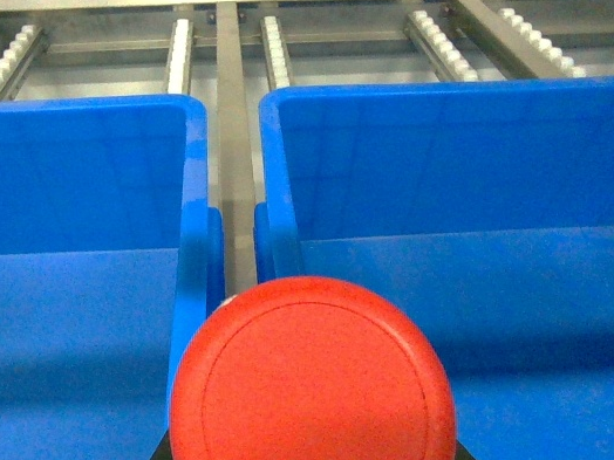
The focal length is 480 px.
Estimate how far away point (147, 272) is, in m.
0.44
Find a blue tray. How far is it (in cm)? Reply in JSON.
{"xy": [45, 266], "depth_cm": 44.6}
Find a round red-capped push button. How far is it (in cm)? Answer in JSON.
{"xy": [313, 412], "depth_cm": 6.2}
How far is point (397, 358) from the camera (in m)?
0.07
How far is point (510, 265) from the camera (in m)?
0.45
